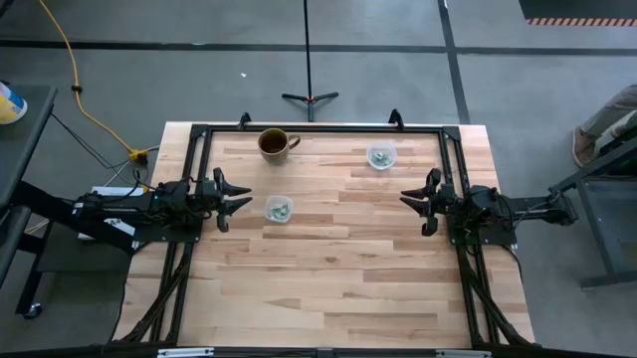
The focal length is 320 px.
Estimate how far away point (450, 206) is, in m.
0.800
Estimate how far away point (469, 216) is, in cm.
85.5
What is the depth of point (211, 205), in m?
0.847
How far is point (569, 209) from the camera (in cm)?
90.5
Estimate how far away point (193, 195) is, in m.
0.865
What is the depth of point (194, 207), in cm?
85.4
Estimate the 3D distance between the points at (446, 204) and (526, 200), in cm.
25.3
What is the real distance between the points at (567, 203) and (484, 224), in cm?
25.5
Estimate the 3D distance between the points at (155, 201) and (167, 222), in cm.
8.5
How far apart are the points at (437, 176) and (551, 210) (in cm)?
32.2
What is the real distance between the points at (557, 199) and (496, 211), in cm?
18.4
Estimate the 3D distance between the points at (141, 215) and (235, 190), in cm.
28.1
